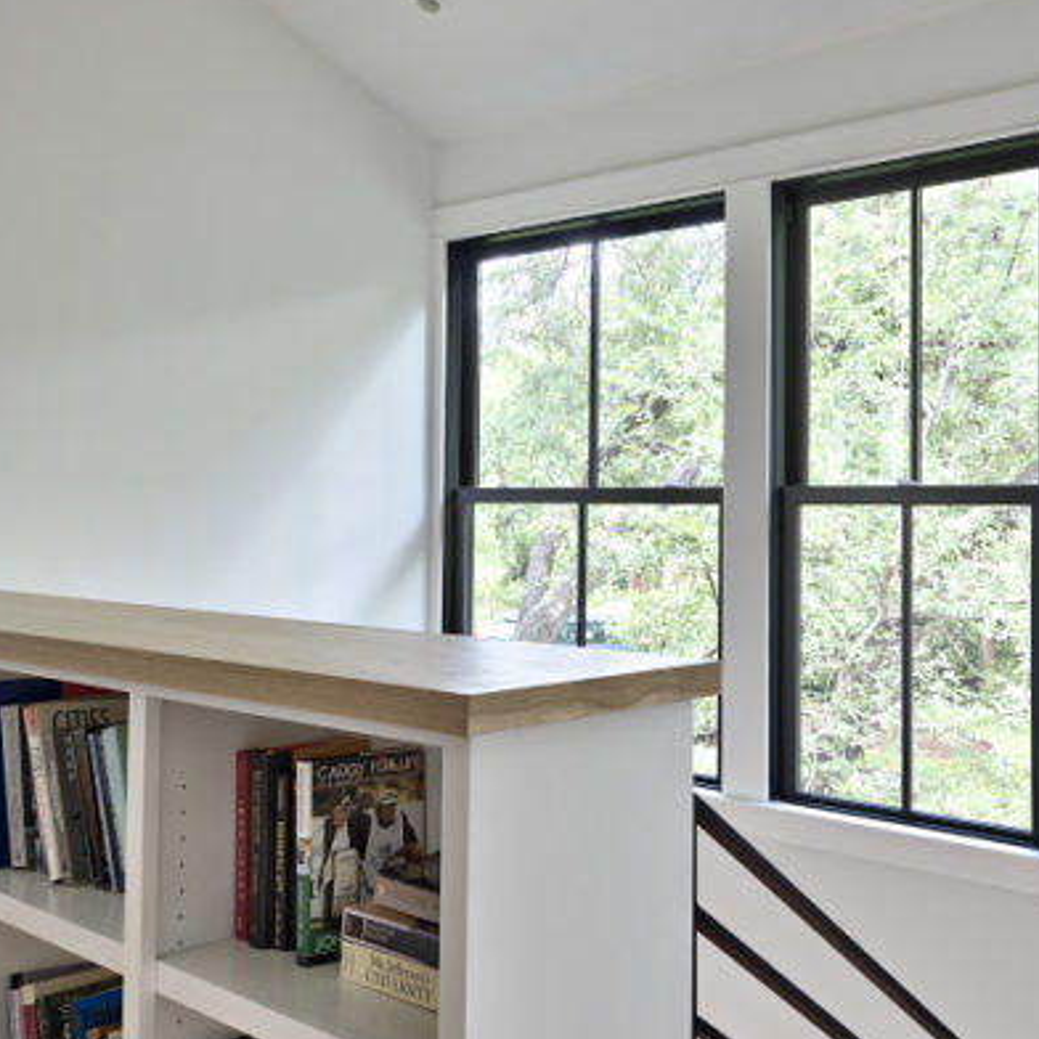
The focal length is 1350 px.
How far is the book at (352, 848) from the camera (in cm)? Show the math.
Opposite edges: (335, 753), (335, 960)
Physical span ≈ 23.5 cm
Span in pixels = 960 - 753 = 207 px
Depth = focal length × physical span / span in pixels = 1350 × 23.5 / 207 = 153.3 cm
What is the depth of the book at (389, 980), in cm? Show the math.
Opposite edges: (340, 958), (439, 993)
Physical span ≈ 11.0 cm
Span in pixels = √((439 - 340)² + (993 - 958)²) = 105 px
Depth = focal length × physical span / span in pixels = 1350 × 11.0 / 105 = 141.4 cm
